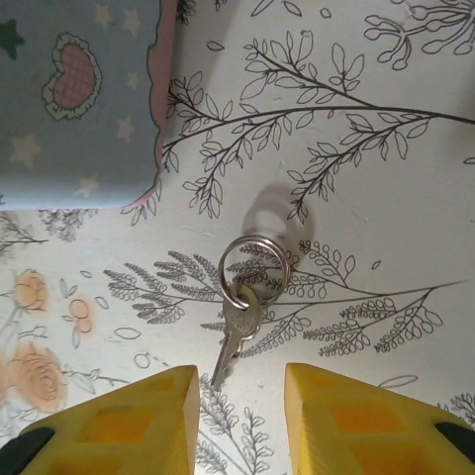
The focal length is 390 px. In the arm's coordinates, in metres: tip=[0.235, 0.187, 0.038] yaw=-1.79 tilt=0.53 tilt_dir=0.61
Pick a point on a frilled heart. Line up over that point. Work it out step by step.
Frilled heart: at (71, 71)
Where the gripper would land: (276, 345)
Error right in the picture ≈ -0.030 m
Error up in the picture ≈ 0.072 m
Picture right, in the arm's axes = (cos(yaw), sin(yaw)) = (cos(-1.79), sin(-1.79)) = (-0.217, -0.976)
Picture up, in the arm's axes = (-sin(yaw), cos(yaw)) = (0.976, -0.217)
Move = error right * picture right + error up * picture up = -0.030 * (-0.217, -0.976) + 0.072 * (0.976, -0.217) = (0.077, 0.014) m
New position = tip + move = (0.235, 0.187) + (0.077, 0.014) = (0.312, 0.201) m
Length of the move = sqrt(0.077^2 + 0.014^2) = 0.078 m
Lined up before the move (within 0.02 m)? 0.078 >= 0.02, so no
